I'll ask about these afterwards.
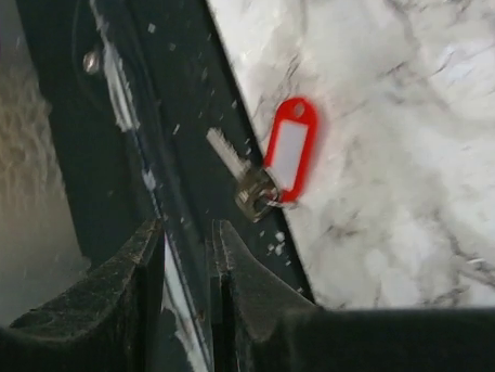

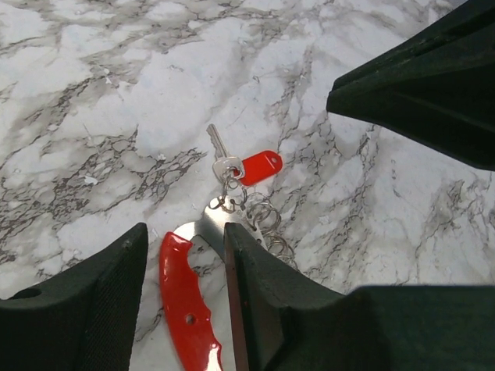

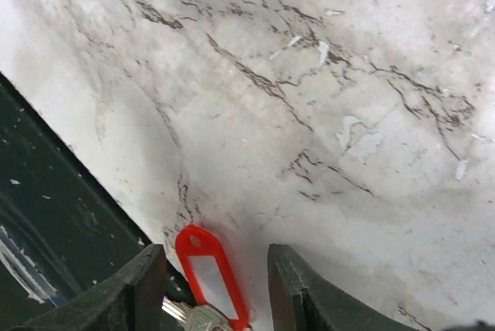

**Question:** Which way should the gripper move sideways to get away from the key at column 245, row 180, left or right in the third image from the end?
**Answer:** left

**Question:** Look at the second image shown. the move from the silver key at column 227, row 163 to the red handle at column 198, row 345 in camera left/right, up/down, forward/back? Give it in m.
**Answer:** 0.023 m to the left, 0.120 m down, 0.059 m back

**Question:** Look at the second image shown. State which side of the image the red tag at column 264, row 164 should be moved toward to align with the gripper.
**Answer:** left

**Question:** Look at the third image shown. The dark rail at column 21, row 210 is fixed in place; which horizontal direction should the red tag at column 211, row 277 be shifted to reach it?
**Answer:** left

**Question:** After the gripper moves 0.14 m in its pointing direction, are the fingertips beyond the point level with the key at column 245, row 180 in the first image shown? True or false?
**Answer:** true

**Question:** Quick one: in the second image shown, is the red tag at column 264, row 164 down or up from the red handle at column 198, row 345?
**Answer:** up

